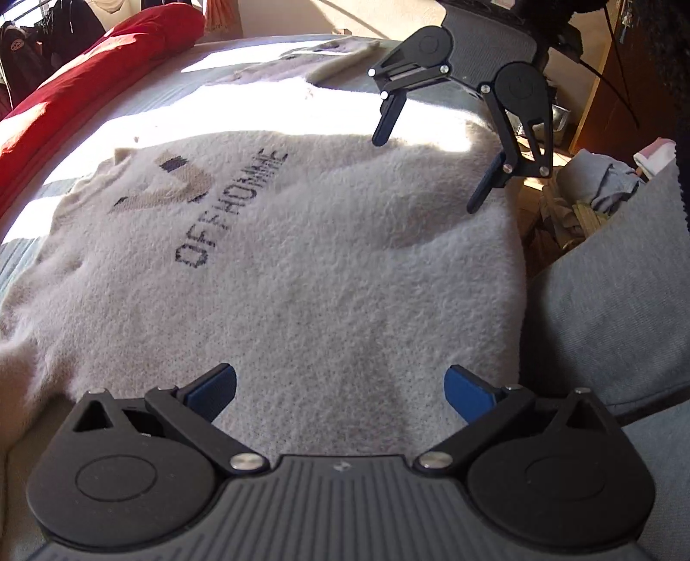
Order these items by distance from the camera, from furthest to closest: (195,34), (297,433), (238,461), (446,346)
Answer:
1. (195,34)
2. (446,346)
3. (297,433)
4. (238,461)

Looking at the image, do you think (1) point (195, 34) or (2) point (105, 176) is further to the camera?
(1) point (195, 34)

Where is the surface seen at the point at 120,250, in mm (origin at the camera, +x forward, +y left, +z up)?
(241, 201, 37)

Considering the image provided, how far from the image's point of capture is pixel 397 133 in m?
0.322

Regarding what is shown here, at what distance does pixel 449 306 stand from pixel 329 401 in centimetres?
9.8

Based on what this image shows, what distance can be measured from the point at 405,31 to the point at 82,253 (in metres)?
1.825

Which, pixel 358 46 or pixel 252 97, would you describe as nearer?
pixel 252 97

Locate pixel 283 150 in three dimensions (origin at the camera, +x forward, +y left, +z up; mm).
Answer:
(306, 61, 146)

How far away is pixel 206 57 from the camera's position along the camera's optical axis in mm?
633

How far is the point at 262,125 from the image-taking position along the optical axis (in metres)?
0.338

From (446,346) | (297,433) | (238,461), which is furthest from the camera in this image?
(446,346)

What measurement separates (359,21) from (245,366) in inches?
75.39

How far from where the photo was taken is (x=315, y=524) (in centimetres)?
4.2

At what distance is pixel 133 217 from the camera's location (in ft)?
0.868

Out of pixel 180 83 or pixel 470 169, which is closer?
pixel 470 169

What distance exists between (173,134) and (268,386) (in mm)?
369

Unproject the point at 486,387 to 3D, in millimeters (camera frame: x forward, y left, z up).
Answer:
(109, -55, -36)

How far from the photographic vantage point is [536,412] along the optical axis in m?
0.079

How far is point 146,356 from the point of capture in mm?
186

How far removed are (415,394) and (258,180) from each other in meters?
0.228

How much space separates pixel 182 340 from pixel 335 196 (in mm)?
165

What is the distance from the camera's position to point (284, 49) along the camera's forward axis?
590 millimetres

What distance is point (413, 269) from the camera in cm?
21.9
